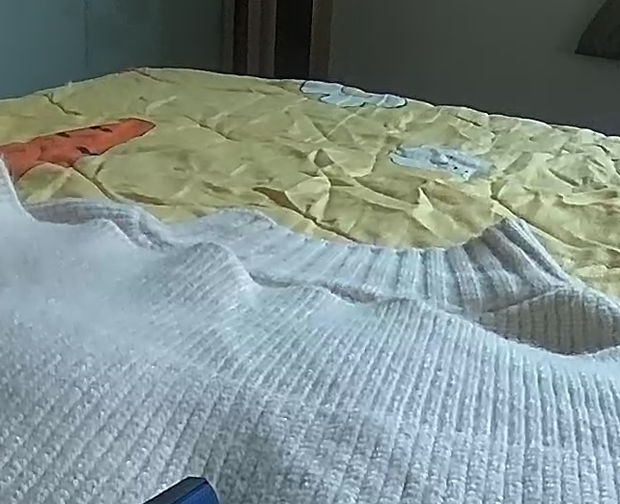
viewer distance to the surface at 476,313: 27 cm
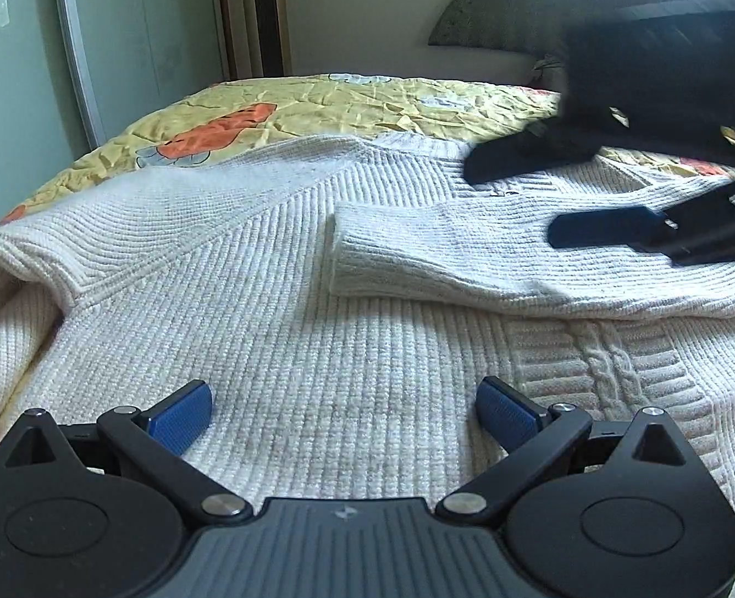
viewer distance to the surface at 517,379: 15 cm
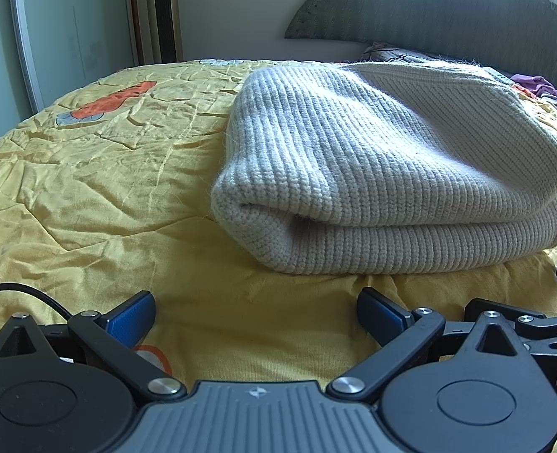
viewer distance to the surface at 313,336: 14 cm
